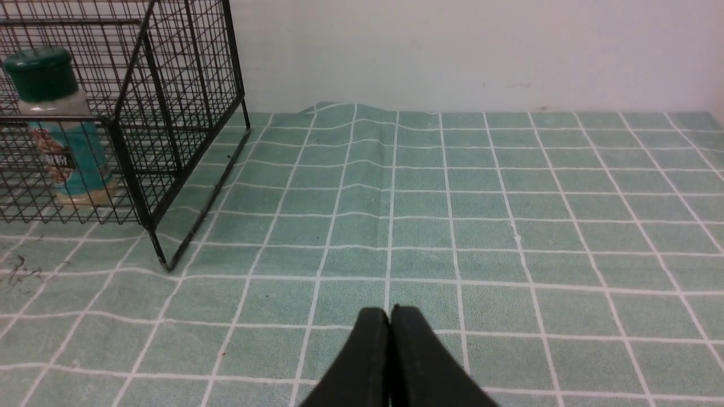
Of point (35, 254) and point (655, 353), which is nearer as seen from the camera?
point (655, 353)

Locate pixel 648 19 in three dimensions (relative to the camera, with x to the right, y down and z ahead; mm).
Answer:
(274, -193, 512)

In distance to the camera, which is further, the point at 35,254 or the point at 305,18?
the point at 305,18

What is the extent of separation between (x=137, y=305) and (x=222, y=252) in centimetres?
7.0

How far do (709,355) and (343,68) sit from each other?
1.401 feet

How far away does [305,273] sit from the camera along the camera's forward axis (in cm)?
37.5

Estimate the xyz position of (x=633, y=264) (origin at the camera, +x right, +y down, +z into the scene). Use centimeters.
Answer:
(18.6, 3.7, 36.7)

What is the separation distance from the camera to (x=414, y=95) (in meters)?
0.580

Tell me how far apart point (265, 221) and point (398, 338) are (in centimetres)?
34.5

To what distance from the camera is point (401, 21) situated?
531mm

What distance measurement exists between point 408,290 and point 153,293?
17.8 cm

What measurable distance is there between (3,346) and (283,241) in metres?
0.193

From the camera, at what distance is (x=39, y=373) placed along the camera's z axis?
308 millimetres

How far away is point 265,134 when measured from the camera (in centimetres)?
55.2

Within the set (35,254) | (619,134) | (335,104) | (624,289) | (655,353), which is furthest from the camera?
(335,104)

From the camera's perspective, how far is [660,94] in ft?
1.830

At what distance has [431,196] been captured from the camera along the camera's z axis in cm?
44.8

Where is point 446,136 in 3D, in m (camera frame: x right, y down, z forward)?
(0.077, -0.080, 0.539)

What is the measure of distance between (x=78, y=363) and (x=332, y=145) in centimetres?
30.1

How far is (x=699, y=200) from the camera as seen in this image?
1.402ft

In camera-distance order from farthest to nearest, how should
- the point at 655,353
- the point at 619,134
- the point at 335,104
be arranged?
the point at 335,104 → the point at 619,134 → the point at 655,353

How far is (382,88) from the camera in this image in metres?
0.578
